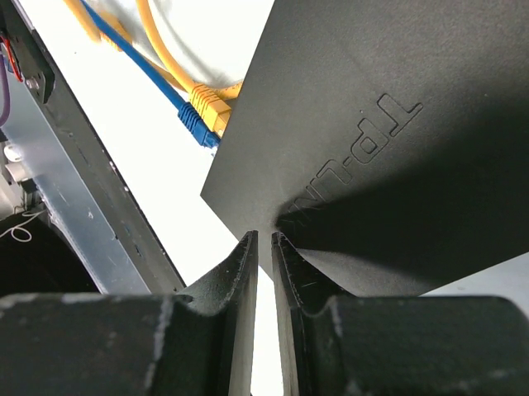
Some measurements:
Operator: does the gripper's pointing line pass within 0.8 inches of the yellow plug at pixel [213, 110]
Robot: Nope
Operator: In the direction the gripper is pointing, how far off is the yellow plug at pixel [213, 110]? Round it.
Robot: Roughly 2 inches ahead of the tips.
